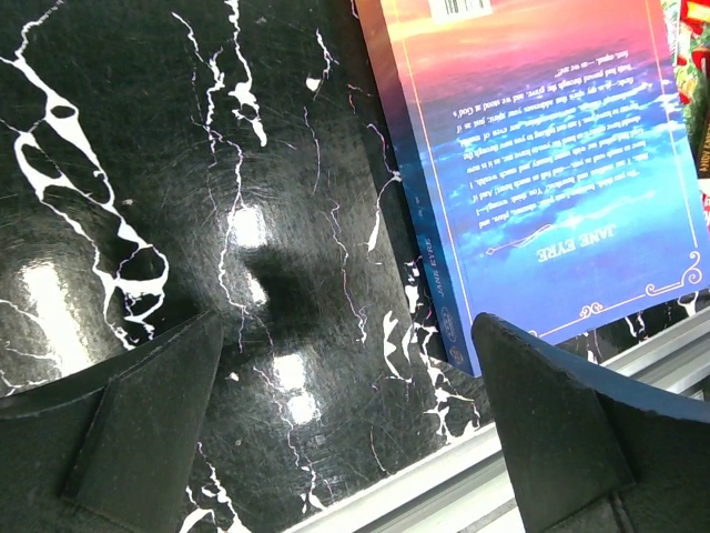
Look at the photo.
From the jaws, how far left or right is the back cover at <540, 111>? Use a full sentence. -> Laterally, the back cover at <540, 111> lies away from the gripper tips by 8.7 centimetres to the right.
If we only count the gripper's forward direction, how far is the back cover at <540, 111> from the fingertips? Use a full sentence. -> The approach-axis offset between the TCP and the back cover at <540, 111> is 10.6 centimetres.
